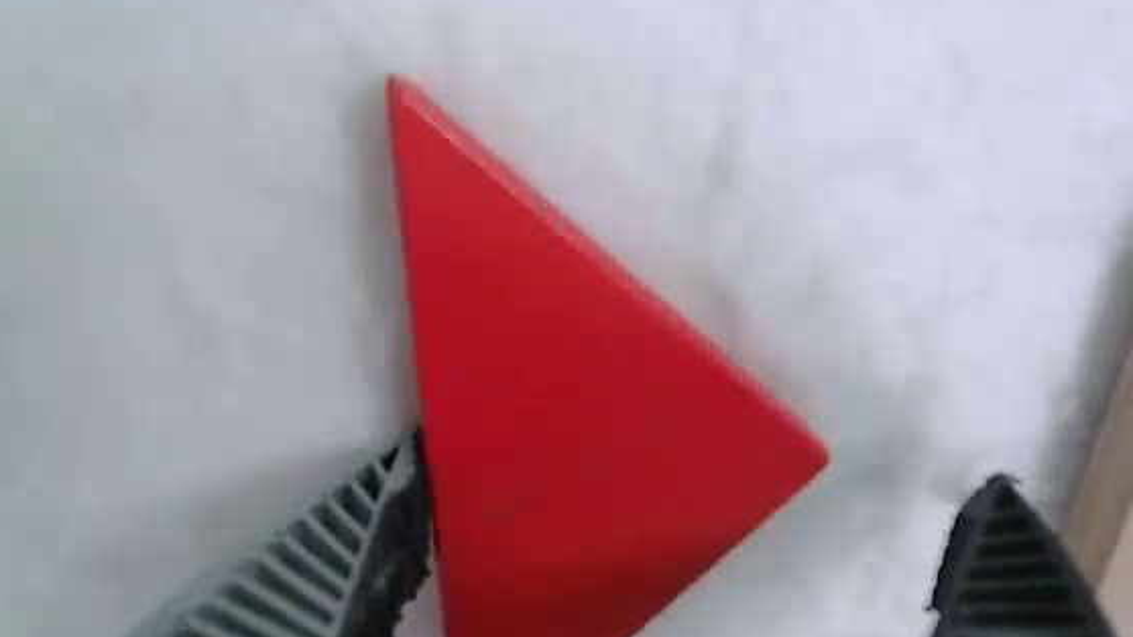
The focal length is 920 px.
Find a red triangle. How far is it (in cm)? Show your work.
Location: (607, 454)
Endpoints: (427, 427), (760, 392)
Size in the image = sqrt((760 - 427)**2 + (427 - 392)**2) = 335 px
Actual size ~ 3.9 cm
Depth = focal length * actual size / size in the image = 920 * 3.9 / 335 = 10.7 cm
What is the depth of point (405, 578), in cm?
10.9
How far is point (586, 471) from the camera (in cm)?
11.0
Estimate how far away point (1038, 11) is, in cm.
9.0
